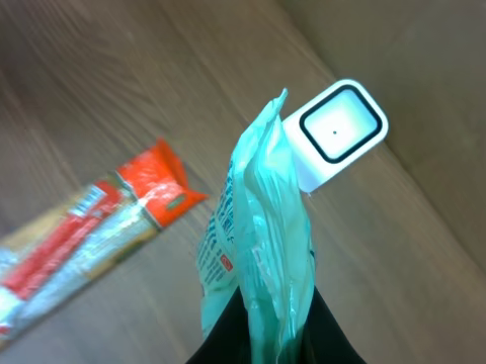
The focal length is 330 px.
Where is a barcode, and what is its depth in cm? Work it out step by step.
Pixel: (90, 200)
Opposite edges: (77, 214), (99, 189)
Size in the image = √((99 - 77)² + (214 - 189)²) = 33 px
True size ≈ 3.1 cm
Distance = focal length · true size / size in the image = 330 · 3.1 / 33 = 31.0 cm
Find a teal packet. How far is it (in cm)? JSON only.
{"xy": [255, 258], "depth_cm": 7.4}
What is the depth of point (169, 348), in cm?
34.3
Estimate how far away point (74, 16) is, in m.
0.421
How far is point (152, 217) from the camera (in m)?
0.344
